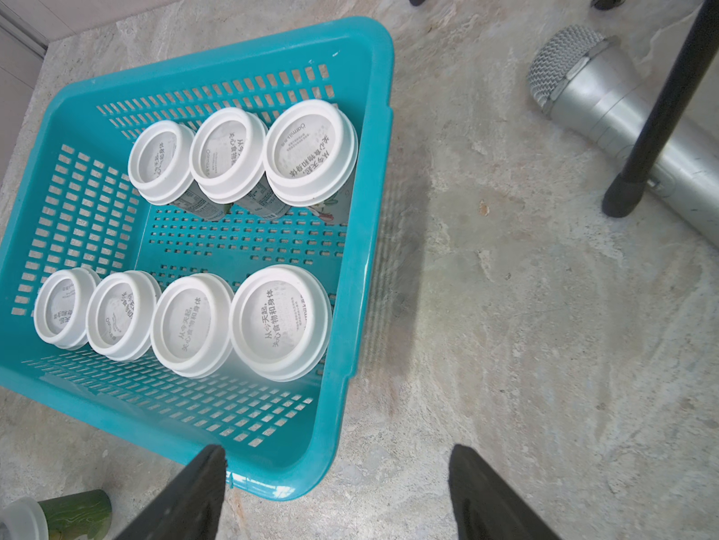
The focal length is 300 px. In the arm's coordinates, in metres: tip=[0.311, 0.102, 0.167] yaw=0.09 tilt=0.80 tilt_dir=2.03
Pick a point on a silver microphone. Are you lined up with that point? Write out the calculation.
Silver microphone: pixel (619, 103)
Where the gripper would land if lowered straight down: (408, 408)
Offset right in the image ≈ 0.148 m
Offset up in the image ≈ 0.179 m
Image right, in the arm's axes = (cos(yaw), sin(yaw)) = (cos(0.09), sin(0.09)) = (0.996, 0.090)
Image up, in the arm's axes = (-sin(yaw), cos(yaw)) = (-0.090, 0.996)
Move = offset right · image right + offset up · image up = 0.148 · (0.996, 0.090) + 0.179 · (-0.090, 0.996) = (0.131, 0.192) m
New position = tip + move = (0.311, 0.102) + (0.131, 0.192) = (0.442, 0.294) m
Length of the move = √(0.131² + 0.192²) = 0.232 m
Lined up (within 0.02 m)? 0.232 ≥ 0.02, so no
